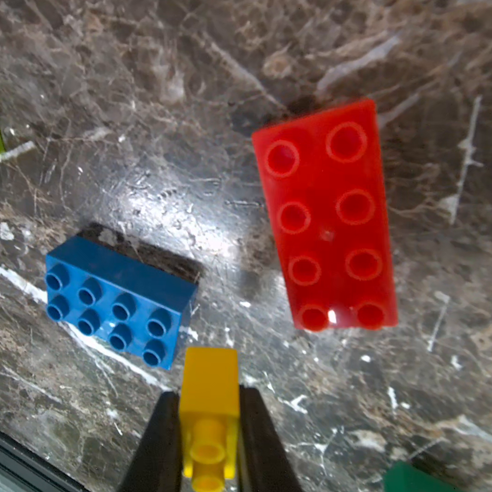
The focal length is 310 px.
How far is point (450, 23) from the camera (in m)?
0.08
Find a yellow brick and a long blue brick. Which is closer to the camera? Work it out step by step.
Yellow brick: at (208, 398), depth ≈ 8.4 cm
Long blue brick: at (116, 297), depth ≈ 13.0 cm
Comparison: 8.4 < 13.0
Answer: yellow brick
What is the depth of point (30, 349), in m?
0.20
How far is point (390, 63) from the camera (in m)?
0.09
